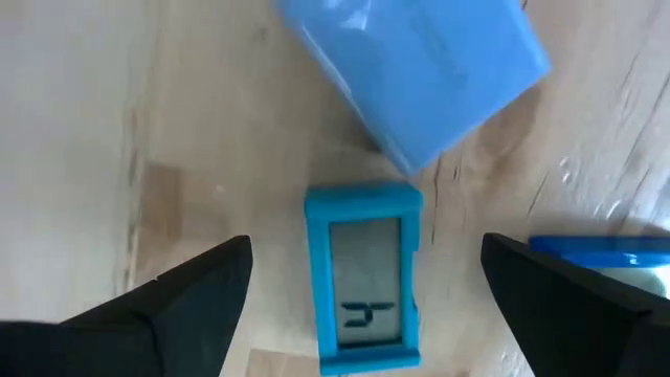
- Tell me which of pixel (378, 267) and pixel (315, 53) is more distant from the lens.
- pixel (378, 267)
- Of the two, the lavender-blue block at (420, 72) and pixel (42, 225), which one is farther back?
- pixel (42, 225)
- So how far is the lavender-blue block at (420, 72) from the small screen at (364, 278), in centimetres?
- 6.5cm
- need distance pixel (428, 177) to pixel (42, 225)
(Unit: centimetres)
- 12.7cm
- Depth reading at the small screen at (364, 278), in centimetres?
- 11.0cm
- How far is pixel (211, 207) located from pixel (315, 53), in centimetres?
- 6.2cm
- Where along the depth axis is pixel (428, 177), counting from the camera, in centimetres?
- 11.5cm
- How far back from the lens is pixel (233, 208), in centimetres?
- 11.2cm
